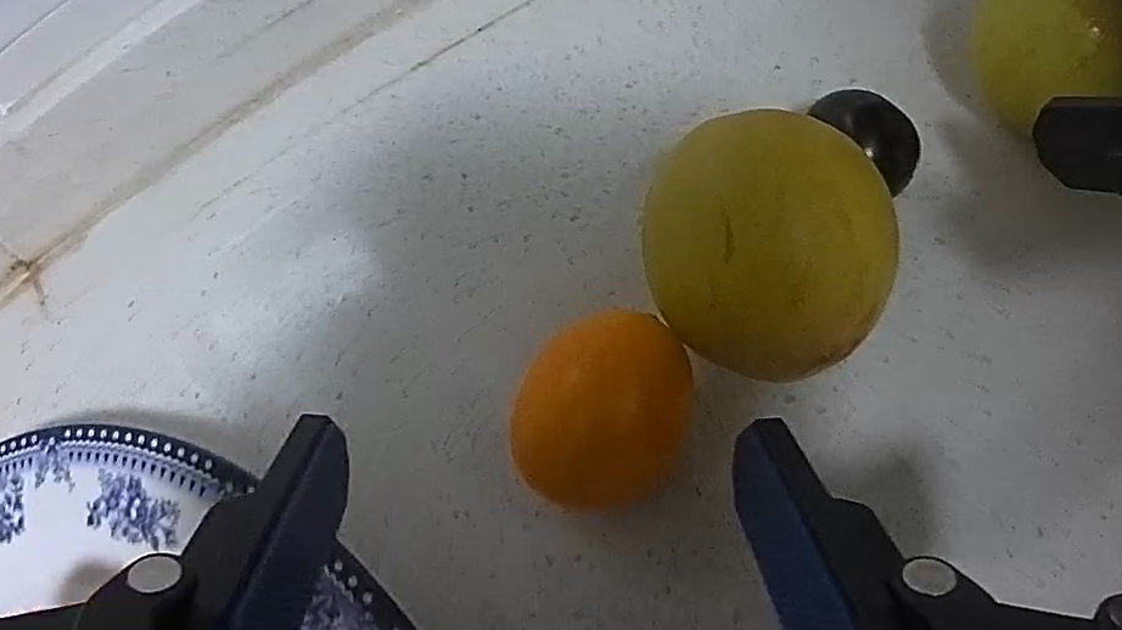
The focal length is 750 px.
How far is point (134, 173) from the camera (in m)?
0.213
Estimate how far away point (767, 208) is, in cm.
11.7
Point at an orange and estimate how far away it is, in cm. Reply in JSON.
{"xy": [604, 398], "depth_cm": 12.2}
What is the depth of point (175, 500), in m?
0.142
